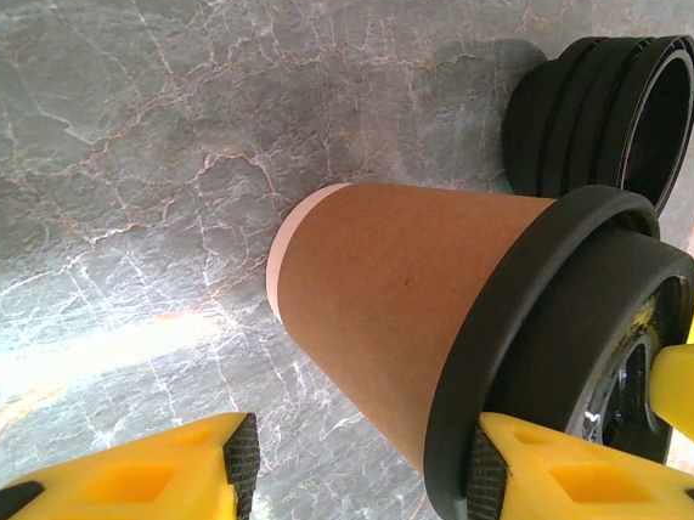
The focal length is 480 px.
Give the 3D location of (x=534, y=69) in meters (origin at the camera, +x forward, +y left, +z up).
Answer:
(0.216, -0.086, 0.087)

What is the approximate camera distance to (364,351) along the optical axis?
0.114 meters

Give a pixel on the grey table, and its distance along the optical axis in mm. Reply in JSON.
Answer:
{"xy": [153, 147], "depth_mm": 127}

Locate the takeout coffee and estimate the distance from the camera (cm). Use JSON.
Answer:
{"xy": [395, 294], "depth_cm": 10.8}

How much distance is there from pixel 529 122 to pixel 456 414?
0.516 feet

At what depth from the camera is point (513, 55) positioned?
211 millimetres

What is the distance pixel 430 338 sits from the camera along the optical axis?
9.8 centimetres

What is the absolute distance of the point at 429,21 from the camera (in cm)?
17.5

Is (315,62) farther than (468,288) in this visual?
Yes

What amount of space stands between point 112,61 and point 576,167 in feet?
0.552

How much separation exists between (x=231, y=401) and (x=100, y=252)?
0.071 meters

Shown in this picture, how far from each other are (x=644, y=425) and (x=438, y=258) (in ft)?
0.238

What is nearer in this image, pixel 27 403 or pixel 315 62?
pixel 27 403

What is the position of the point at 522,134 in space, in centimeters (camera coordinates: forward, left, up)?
(20.7, -7.7, 5.5)

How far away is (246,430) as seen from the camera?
86 millimetres

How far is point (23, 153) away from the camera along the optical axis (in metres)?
0.109

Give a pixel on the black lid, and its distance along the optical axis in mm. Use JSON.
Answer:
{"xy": [541, 331], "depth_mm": 88}

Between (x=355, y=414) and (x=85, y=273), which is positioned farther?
(x=355, y=414)

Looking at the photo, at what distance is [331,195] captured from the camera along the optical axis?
157 millimetres

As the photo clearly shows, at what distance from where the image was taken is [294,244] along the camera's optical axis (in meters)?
0.149
